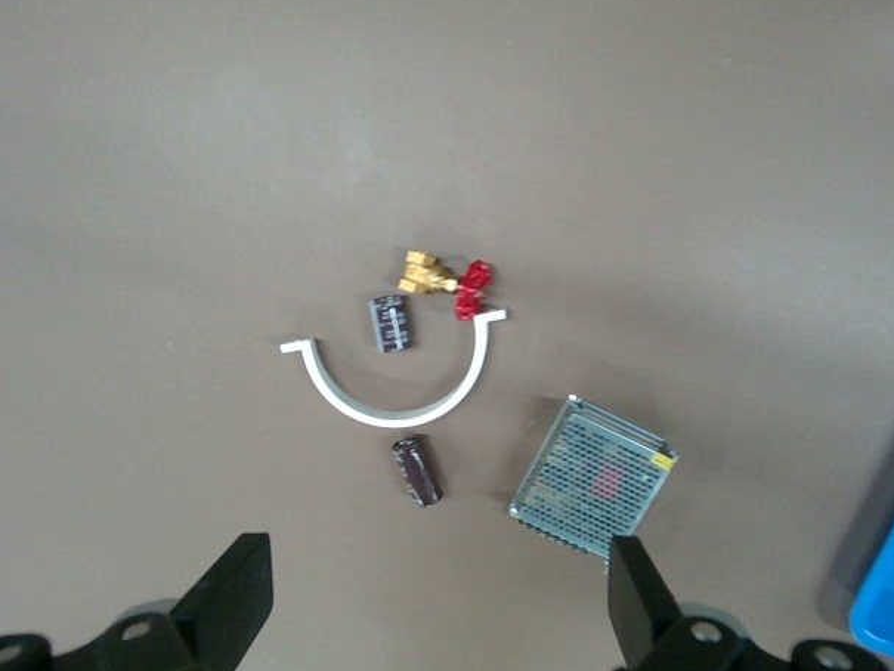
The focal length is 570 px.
the white curved bracket offset from gripper (L/R):
Left by 8.1cm
axial distance tip to the white curved bracket:
34.9cm
the dark brown cylindrical electrolytic capacitor near [410, 455] forward separation from the gripper tips along the approach axis:
35.1cm
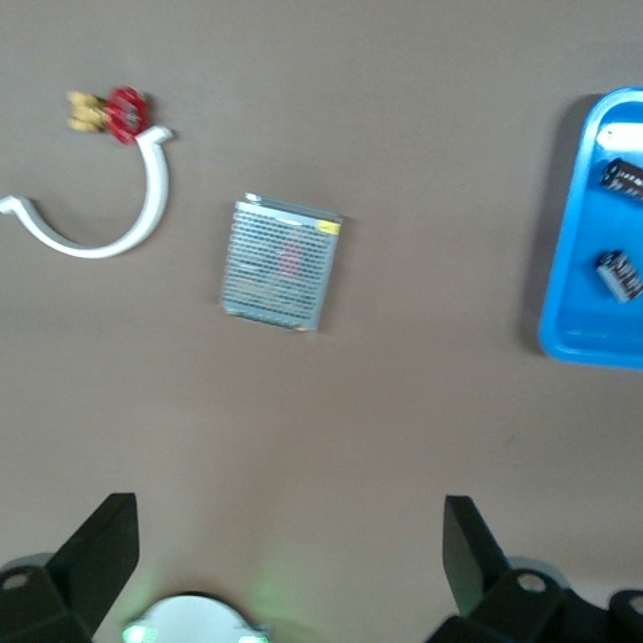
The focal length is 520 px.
the white curved bracket offset from gripper (L/R):
Left by 15.7cm
axial distance tip to the white curved bracket:
35.7cm
